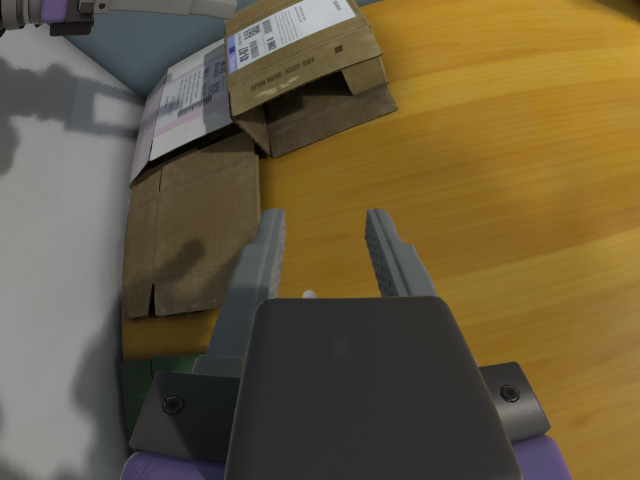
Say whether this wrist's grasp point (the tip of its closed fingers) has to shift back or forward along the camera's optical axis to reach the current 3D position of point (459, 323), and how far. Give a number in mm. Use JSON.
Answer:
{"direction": "forward", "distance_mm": 61}

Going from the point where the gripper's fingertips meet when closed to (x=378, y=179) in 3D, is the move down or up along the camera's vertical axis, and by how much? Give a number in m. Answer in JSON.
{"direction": "up", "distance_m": 0.045}

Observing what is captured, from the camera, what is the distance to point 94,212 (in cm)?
36.3

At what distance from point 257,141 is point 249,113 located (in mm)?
33

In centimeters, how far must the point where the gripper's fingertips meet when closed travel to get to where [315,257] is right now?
12.0

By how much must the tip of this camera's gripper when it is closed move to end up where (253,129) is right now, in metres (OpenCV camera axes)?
(-0.067, -0.098, 0.134)

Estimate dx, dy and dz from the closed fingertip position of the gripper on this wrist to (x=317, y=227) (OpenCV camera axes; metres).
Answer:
(-0.005, -0.003, 0.124)

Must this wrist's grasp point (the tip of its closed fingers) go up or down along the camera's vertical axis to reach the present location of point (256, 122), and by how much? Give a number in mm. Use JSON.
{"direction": "up", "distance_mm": 111}

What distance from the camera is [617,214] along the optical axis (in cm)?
19.8

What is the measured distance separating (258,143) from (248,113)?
0.111 ft

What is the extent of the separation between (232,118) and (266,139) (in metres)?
0.069

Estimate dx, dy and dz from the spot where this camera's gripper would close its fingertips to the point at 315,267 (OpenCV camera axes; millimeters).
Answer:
(-7, 32, 115)

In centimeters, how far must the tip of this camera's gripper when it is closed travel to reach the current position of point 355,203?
12.3

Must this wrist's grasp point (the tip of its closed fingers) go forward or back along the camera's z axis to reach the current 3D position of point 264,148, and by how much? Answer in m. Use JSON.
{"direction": "forward", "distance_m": 0.148}

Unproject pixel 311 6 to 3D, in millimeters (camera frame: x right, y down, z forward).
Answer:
(-8, -232, 271)

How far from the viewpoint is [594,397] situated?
17.1 centimetres

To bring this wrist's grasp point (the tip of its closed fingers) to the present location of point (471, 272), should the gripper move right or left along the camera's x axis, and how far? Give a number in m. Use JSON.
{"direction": "right", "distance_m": 0.114}

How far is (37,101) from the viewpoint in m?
0.280

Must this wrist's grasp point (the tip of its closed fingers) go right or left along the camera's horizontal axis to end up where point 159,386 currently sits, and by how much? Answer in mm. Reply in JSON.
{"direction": "left", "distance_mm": 35}

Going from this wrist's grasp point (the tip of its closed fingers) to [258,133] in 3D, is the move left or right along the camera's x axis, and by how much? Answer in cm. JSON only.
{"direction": "left", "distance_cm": 6.4}
